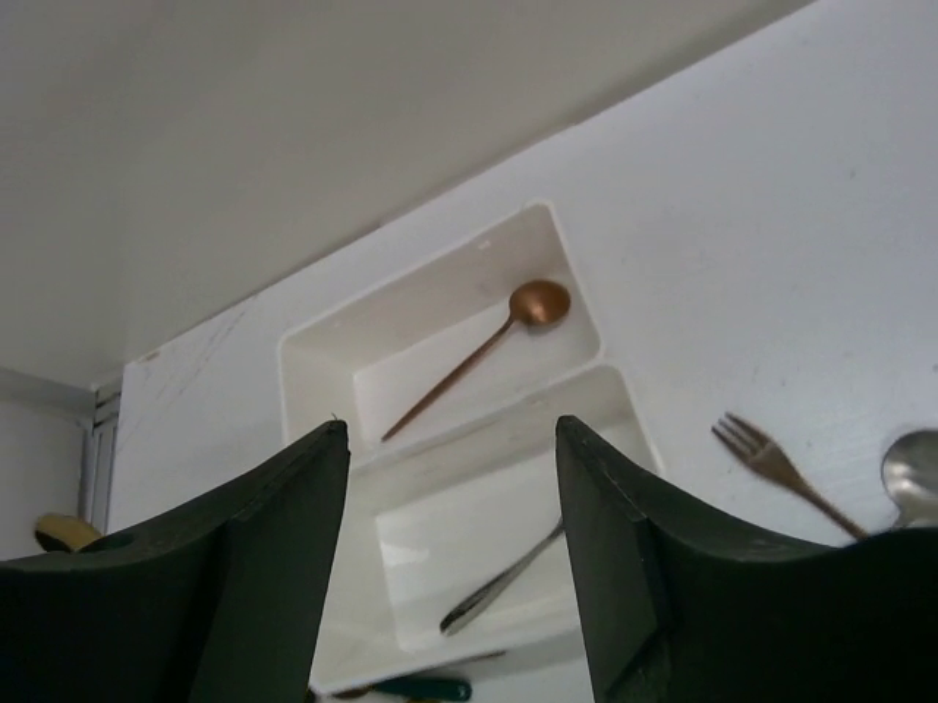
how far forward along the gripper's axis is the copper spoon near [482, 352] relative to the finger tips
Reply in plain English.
24.7 centimetres.
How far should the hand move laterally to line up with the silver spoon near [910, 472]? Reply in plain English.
Estimate: 26.5 centimetres to the right.
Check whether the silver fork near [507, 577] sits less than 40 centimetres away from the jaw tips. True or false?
true
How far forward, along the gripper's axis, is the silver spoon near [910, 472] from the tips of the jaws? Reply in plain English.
8.2 centimetres.
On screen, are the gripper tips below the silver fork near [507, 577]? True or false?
False.
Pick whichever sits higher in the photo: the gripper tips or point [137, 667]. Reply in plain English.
The gripper tips are higher in the photo.
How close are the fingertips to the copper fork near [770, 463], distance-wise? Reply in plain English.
30.9 centimetres away.
